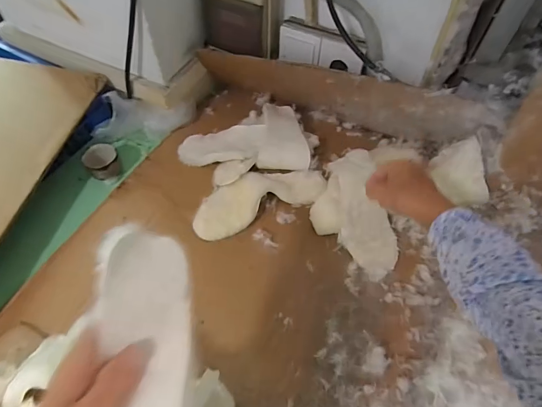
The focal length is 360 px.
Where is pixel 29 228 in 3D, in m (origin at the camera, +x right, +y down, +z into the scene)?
(-0.458, 0.046, 0.677)

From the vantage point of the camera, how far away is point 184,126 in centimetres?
76.2

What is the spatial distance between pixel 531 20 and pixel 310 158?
1.249 ft

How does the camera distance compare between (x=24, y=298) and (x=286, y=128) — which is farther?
(x=286, y=128)

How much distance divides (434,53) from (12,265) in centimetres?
82.3

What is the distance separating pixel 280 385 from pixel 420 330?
0.702 feet

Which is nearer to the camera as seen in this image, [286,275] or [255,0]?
[286,275]

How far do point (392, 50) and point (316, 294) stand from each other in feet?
1.52

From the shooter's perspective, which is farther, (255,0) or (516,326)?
(255,0)

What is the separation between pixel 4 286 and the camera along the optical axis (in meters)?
0.63

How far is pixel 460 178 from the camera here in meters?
0.58

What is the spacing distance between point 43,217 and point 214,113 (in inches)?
15.89

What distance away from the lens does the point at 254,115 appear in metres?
0.74

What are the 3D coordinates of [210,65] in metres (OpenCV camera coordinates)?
(-0.125, -0.285, 0.740)

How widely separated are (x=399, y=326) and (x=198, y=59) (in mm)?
628

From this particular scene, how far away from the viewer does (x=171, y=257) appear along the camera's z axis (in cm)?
30.2

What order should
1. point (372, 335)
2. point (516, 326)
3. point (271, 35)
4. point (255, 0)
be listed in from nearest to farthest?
point (516, 326) < point (372, 335) < point (255, 0) < point (271, 35)

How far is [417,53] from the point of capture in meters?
0.64

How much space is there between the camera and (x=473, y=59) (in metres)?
0.57

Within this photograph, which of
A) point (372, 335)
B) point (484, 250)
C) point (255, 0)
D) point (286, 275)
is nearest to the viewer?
point (484, 250)

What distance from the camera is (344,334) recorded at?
1.686 ft

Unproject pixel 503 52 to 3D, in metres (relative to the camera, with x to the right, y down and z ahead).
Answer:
(0.355, -0.231, 0.547)

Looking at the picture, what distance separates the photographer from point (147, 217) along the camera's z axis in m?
0.63
